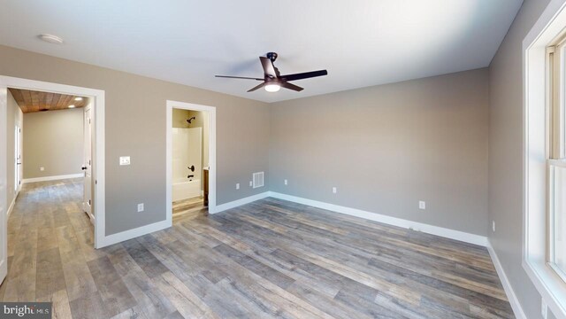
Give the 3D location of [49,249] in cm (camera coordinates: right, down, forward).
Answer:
(-316, 121, 289)

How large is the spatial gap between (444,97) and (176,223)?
4.85 metres

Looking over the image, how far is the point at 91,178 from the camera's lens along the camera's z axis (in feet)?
12.2

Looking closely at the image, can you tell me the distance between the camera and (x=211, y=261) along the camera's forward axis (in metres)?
2.63

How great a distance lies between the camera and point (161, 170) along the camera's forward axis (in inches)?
142

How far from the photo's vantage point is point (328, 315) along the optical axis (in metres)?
1.81

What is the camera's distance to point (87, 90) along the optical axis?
2.84 m

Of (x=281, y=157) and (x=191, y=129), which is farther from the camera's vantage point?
(x=191, y=129)

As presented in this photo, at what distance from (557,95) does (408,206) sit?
2533mm

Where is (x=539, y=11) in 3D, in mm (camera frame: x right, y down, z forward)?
(1644, -946, 1377)

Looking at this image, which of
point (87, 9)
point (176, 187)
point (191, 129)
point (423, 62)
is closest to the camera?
point (87, 9)

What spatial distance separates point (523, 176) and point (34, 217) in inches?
277

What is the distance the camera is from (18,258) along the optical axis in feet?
8.65

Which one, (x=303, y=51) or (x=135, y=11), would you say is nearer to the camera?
(x=135, y=11)

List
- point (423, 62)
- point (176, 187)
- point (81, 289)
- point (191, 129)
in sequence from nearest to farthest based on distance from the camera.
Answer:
point (81, 289) → point (423, 62) → point (176, 187) → point (191, 129)

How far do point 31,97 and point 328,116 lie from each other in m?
6.66

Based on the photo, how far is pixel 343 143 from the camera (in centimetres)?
436

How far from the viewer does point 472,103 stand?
3.01m

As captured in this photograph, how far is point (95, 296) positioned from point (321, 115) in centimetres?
434

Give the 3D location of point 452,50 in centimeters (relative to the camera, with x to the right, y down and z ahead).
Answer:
(192, -123, 243)

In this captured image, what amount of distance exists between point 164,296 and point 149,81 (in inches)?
120

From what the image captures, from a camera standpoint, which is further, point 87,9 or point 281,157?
point 281,157

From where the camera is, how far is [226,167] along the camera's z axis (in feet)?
15.3
